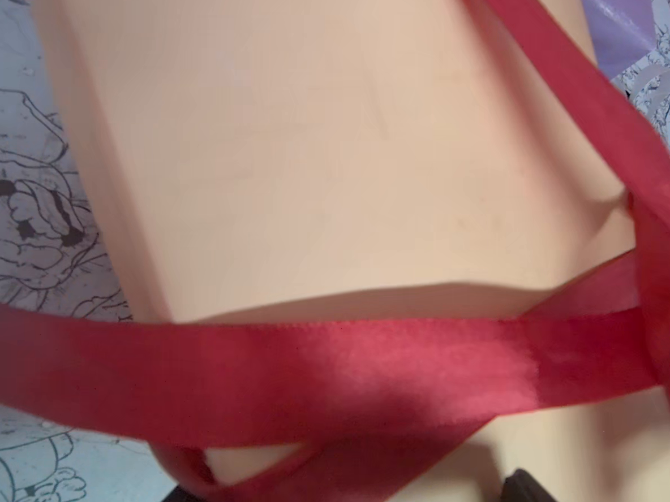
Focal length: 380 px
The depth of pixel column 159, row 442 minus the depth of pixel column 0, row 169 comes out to -9.7 centimeters.
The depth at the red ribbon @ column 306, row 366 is 6.8 centimeters.
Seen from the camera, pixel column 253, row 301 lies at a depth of 6.8 centimeters.
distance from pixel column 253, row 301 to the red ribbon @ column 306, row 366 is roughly 1.4 centimeters
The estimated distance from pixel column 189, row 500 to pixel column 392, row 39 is 10.3 centimeters.
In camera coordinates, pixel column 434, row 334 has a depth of 7.5 centimeters.
